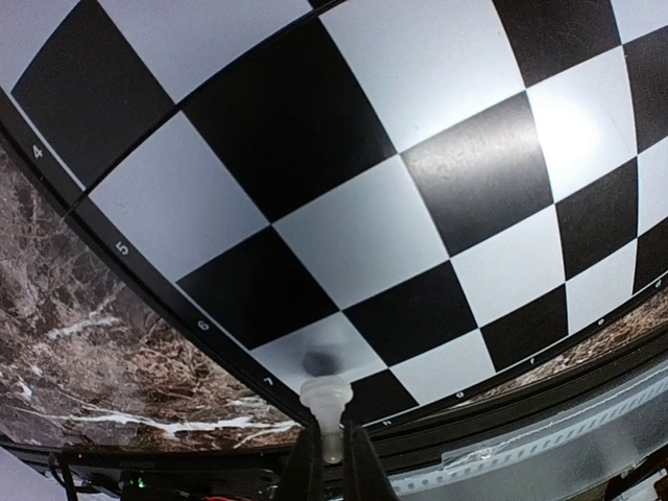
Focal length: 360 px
**What distance is the spot at pixel [142, 186] from the camera at? (in centimeters)**
Around 7.1 centimetres

**Roughly how far is the spot at pixel [363, 406] from the spot at pixel [76, 401] in the actual scene? (in centimeters)**
Around 15.6 centimetres

**Now determine: the spot at pixel [76, 401] or the spot at pixel [604, 307], which is farther from the camera?**
The spot at pixel [76, 401]

**Does the spot at pixel [307, 314] fall at a range of less than 4.5 centimetres from the camera?**
No

**What depth does the camera see the spot at pixel [61, 191] at? (in centimeters)**
Around 7.0 centimetres

